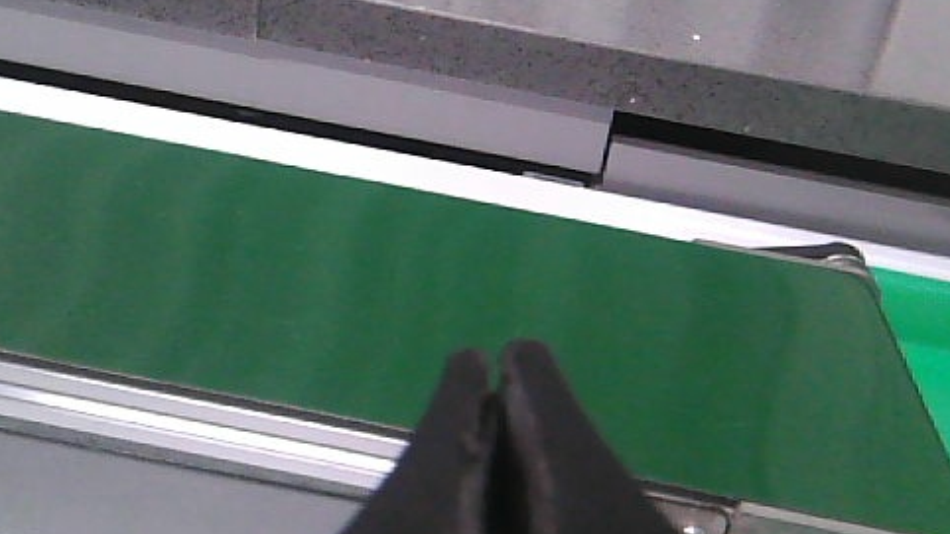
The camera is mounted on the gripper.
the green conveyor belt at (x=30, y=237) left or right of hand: Left
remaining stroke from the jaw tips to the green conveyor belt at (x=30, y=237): 212 millimetres
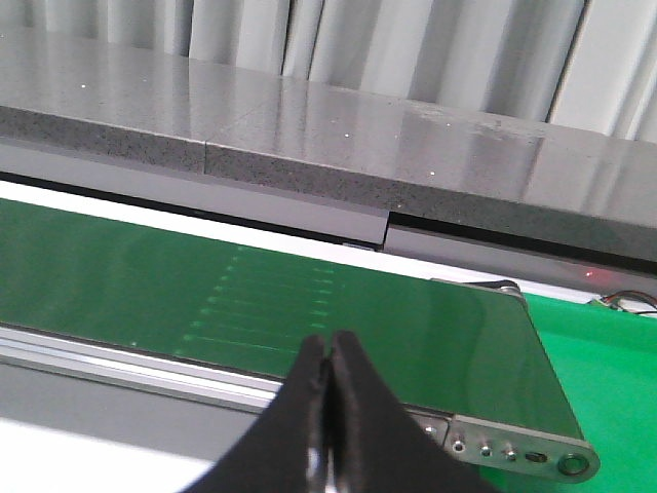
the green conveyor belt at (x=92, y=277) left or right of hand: Left
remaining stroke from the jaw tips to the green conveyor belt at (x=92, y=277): 213 millimetres
